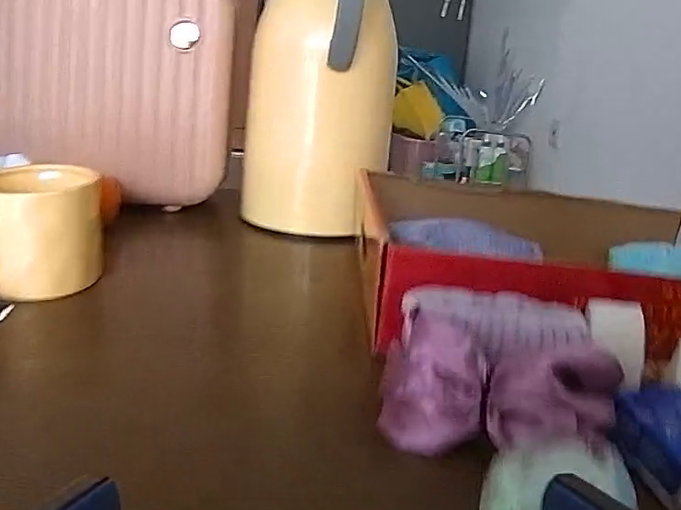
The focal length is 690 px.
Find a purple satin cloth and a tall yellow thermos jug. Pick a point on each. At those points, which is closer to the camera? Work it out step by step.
Purple satin cloth: pixel (544, 395), depth: about 30.4 cm
Tall yellow thermos jug: pixel (325, 51), depth: about 56.8 cm
Depths: 30.4 < 56.8
Closer: purple satin cloth
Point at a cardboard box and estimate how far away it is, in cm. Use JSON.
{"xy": [574, 234], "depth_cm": 62.2}
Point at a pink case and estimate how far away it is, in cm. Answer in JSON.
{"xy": [64, 60], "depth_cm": 58.6}
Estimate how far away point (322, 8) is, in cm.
55.9
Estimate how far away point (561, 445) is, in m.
0.25
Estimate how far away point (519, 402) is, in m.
0.31
